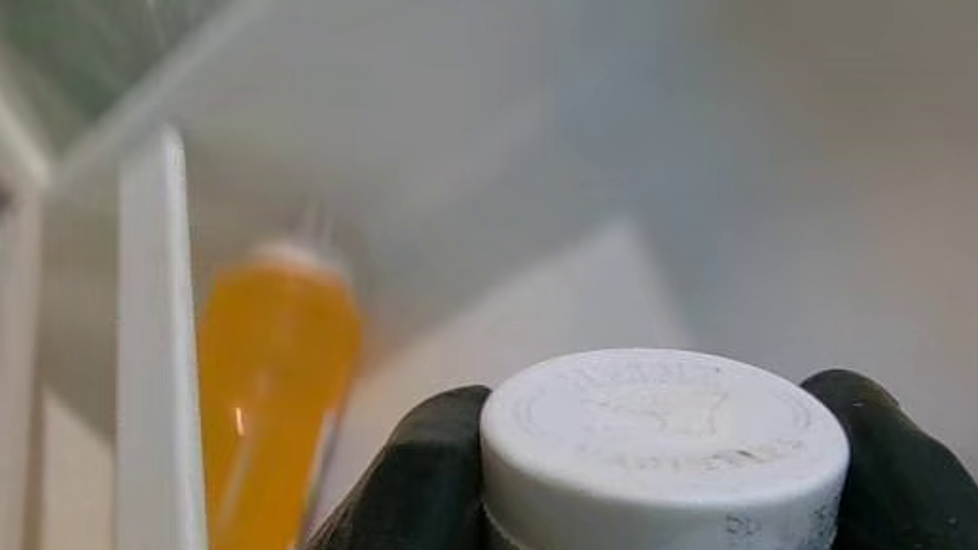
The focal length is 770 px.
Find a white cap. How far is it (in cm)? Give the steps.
Pixel: (662, 482)
Opposite edges: (488, 513), (834, 513)
Size in the image = 834 − 488 = 346 px
Real size ≈ 3.2 cm
Depth = focal length × real size / size in the image = 770 × 3.2 / 346 = 7.1 cm
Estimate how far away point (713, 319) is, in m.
0.228
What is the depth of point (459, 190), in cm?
27.2
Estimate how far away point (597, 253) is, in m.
0.255
